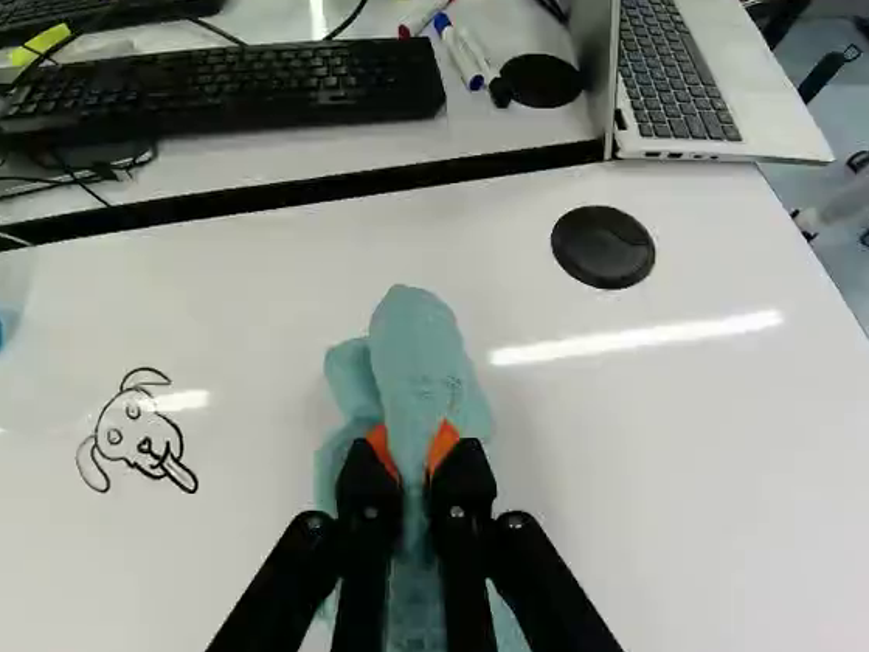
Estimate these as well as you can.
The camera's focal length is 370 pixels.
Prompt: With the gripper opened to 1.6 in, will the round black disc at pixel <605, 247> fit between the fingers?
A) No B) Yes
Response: A)

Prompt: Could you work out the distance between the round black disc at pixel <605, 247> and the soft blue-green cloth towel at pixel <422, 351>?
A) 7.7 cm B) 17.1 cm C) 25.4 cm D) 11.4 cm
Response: C)

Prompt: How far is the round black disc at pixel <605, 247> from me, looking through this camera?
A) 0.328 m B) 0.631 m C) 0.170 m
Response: A)

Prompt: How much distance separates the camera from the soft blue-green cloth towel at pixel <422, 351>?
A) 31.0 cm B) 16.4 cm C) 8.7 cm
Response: B)

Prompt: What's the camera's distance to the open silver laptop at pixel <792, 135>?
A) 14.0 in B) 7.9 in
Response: A)

